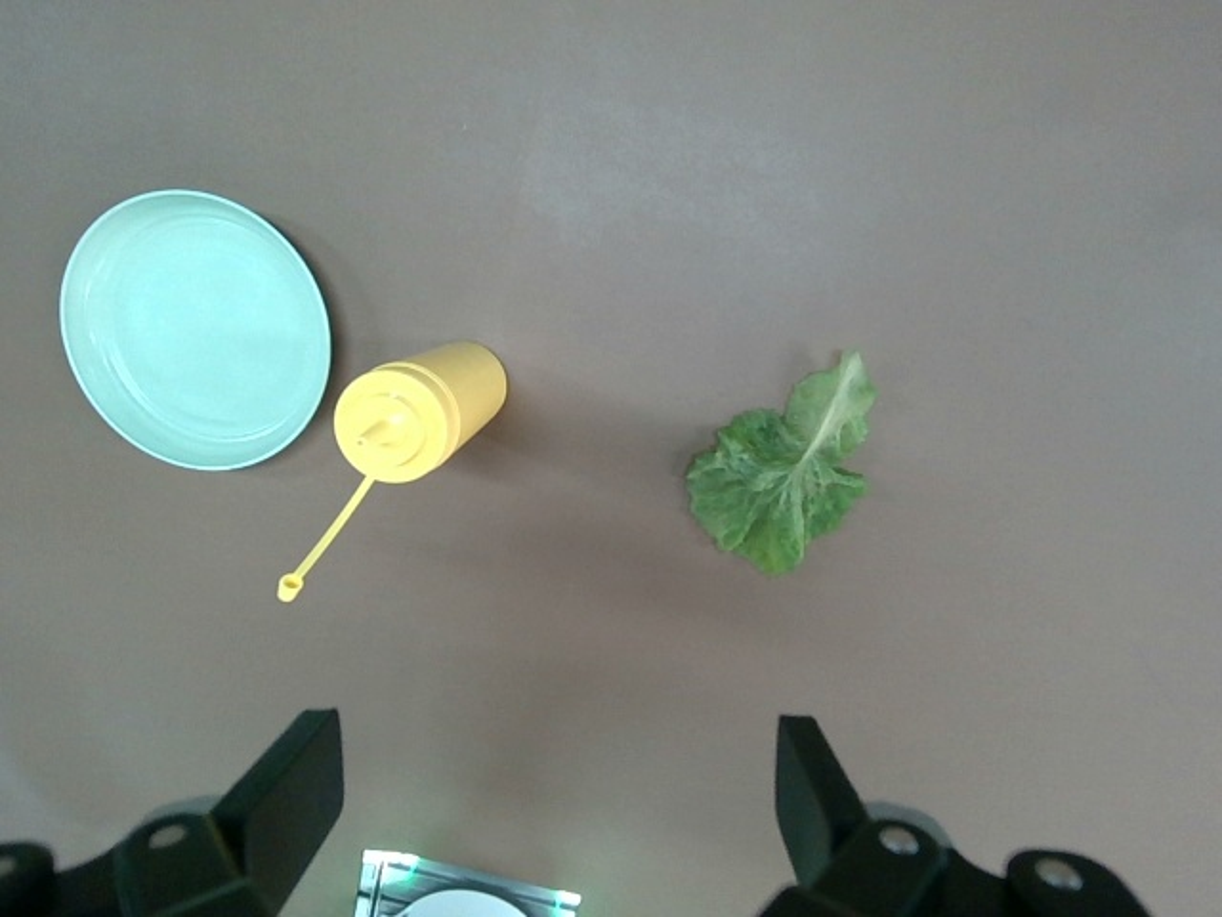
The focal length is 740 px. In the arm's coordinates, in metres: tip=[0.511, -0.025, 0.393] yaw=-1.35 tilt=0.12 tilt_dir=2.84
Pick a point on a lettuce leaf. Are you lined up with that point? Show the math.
Lettuce leaf: at (770, 488)
Going straight down, the gripper lands at: (626, 426)
Offset right in the picture ≈ 0.105 m
Offset up in the picture ≈ -0.043 m
Picture right, in the arm's axes = (cos(yaw), sin(yaw)) = (cos(-1.35), sin(-1.35)) = (0.219, -0.976)
Picture up, in the arm's axes = (-sin(yaw), cos(yaw)) = (0.976, 0.219)
Move = offset right × picture right + offset up × picture up = 0.105 × (0.219, -0.976) + (-0.043) × (0.976, 0.219) = (-0.019, -0.112) m
New position = tip + move = (0.511, -0.025) + (-0.019, -0.112) = (0.492, -0.137) m
Length of the move = √((-0.019)² + (-0.112)²) = 0.114 m
Lined up (within 0.02 m)? 0.114 ≥ 0.02, so no
